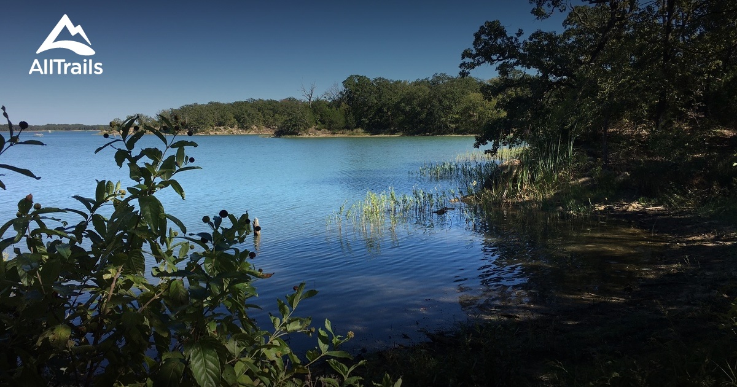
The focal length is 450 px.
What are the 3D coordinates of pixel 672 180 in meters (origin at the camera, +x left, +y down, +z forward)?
(-9.34, -0.41, 13.66)

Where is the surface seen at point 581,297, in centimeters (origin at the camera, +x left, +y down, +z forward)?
(-340, 165, 709)

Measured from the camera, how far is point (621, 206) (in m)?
13.8

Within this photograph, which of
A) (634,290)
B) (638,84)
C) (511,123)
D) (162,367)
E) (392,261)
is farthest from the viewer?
(511,123)

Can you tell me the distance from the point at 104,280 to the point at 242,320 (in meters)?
0.76

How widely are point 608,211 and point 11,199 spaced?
24.0 metres

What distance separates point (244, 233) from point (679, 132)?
15.6 metres

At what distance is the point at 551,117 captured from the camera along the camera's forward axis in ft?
58.9

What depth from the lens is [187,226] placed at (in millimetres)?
14297

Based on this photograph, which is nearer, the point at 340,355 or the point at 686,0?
the point at 340,355

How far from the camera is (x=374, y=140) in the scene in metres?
79.6

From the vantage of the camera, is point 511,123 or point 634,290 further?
point 511,123

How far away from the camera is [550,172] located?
55.2 ft

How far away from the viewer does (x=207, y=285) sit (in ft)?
7.41

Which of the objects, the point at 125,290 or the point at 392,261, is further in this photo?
the point at 392,261

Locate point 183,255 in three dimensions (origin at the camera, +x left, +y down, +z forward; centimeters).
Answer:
(118, 40, 284)

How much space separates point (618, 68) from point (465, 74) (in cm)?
705

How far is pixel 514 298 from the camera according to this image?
742 cm

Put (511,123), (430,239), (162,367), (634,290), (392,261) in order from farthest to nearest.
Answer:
1. (511,123)
2. (430,239)
3. (392,261)
4. (634,290)
5. (162,367)

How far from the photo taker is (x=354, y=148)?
58156mm

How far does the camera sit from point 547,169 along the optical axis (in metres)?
16.5

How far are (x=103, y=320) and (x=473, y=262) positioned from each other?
27.2 ft

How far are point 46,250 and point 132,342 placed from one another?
30.4 inches
